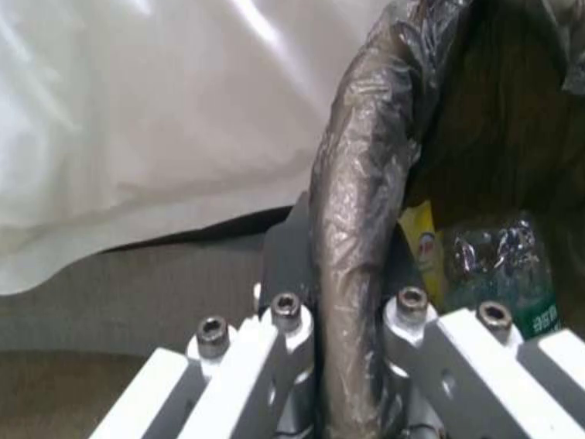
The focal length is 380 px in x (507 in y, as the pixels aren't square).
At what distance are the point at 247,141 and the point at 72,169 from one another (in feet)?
0.43

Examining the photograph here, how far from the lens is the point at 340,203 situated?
0.11 meters

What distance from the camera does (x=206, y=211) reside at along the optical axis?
0.35 metres

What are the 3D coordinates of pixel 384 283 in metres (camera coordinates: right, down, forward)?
(0.027, 0.014, 0.109)

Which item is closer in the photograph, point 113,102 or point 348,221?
point 348,221

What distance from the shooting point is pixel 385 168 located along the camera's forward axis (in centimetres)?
11.4

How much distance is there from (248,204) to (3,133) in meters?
0.19

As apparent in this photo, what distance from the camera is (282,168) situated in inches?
13.22

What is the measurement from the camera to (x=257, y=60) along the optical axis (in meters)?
0.27

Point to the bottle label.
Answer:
[542, 313]

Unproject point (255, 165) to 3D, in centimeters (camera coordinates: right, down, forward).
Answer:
(-3.1, -3.5, 32.6)

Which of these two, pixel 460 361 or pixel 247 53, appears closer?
pixel 460 361

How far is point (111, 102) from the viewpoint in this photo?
26.0 cm

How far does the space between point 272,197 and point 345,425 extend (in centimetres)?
27.6

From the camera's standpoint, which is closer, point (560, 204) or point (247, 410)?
point (247, 410)

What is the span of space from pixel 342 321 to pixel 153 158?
23.8 cm

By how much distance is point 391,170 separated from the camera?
0.12 metres

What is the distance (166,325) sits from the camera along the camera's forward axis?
469 mm
